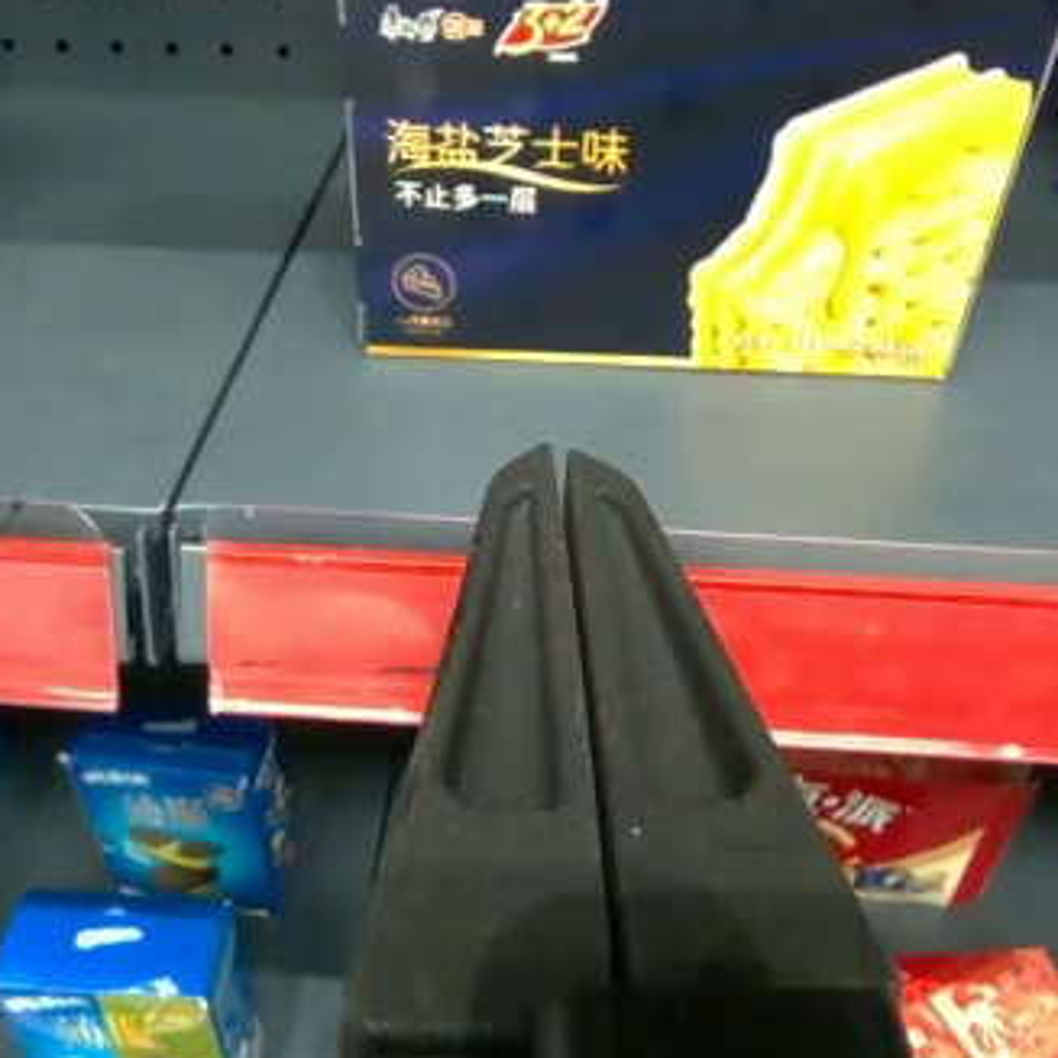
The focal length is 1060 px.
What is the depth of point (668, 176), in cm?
26.4
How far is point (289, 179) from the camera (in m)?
0.395
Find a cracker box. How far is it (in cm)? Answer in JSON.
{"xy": [690, 131], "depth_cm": 25.6}
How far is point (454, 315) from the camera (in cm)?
29.2
